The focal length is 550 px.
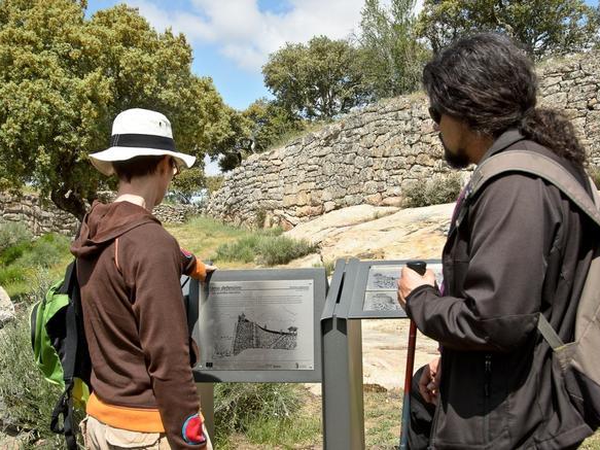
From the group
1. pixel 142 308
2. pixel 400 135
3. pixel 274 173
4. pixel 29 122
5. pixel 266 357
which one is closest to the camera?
pixel 142 308

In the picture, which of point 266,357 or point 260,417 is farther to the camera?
point 260,417

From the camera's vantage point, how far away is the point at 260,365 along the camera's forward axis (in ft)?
7.95

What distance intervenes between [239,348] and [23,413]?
6.75ft

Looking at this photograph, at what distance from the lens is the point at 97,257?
1.79 m

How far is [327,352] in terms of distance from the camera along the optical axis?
2.27 m

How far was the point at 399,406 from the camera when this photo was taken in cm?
428

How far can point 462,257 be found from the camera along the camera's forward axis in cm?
151

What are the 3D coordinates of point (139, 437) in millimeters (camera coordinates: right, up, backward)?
(-501, -661, -1715)

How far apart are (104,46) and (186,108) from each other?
7.90ft

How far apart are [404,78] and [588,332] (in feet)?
55.9

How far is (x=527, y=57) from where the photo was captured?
5.30ft

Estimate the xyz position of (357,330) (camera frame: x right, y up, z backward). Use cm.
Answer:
(28, -50, -261)

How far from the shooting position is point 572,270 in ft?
4.65

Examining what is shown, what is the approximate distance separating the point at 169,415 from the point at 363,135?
44.8 feet

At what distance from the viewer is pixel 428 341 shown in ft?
18.1

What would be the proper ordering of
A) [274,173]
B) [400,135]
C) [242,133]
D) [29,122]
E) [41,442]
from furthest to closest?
[242,133]
[274,173]
[400,135]
[29,122]
[41,442]

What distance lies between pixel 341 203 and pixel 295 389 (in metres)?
10.8

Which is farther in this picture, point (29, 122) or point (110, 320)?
point (29, 122)

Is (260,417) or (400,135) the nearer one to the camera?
(260,417)

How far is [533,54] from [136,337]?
18718mm

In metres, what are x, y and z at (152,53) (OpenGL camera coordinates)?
(-3.48, 4.06, -12.99)

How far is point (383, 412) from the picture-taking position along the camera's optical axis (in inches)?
164
